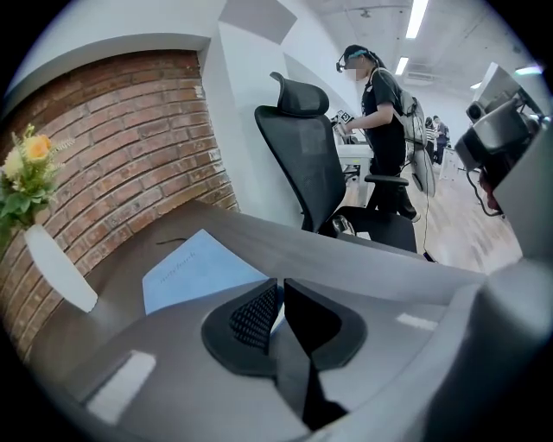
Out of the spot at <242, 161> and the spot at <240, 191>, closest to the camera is the spot at <242, 161>.
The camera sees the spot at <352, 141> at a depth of 79.7 inches.
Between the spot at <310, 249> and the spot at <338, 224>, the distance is 20.2 inches.
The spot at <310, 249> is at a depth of 6.8 inches.
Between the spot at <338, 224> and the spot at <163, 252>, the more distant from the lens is the spot at <338, 224>.
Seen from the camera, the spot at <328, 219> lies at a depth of 26.6 inches.
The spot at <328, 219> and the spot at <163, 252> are 27.1 inches apart.
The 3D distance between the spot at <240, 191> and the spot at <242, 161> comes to 6.4 inches.
